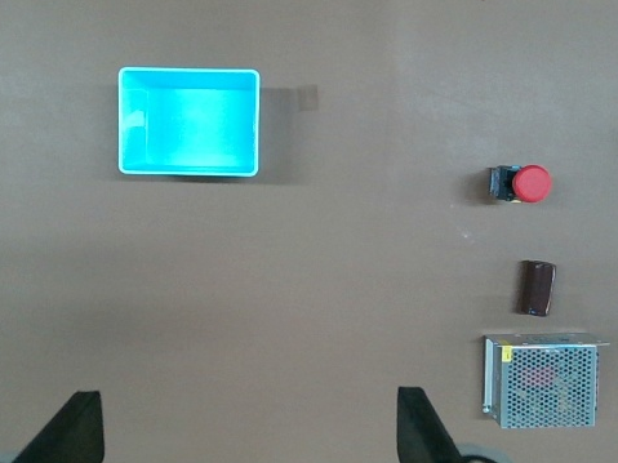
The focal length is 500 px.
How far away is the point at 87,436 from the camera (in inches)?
5.44

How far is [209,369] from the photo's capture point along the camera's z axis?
0.603 meters

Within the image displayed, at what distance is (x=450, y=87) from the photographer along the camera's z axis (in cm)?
57.6

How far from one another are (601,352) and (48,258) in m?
0.673

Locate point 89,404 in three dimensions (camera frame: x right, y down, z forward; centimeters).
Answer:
(-6.2, 4.9, 13.9)

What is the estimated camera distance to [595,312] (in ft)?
2.023

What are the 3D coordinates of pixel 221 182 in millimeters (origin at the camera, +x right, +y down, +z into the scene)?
(-103, -57, 576)

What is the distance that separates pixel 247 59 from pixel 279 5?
0.071 metres

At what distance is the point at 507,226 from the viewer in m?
0.599

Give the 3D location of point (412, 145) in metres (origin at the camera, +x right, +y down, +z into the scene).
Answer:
(0.119, -0.100, 0.582)

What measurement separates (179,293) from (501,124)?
0.424m

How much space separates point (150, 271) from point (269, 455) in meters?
0.269

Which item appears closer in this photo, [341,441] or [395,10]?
[395,10]

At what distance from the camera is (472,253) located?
1.972 ft

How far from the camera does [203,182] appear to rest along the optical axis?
576 millimetres

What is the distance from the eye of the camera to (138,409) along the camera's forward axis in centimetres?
60.5

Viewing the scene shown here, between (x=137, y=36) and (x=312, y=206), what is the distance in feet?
0.920

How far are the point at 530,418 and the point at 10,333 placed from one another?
620 mm

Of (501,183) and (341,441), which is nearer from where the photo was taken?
(501,183)

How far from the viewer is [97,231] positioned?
1.892ft

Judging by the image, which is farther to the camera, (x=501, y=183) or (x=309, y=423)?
(x=309, y=423)
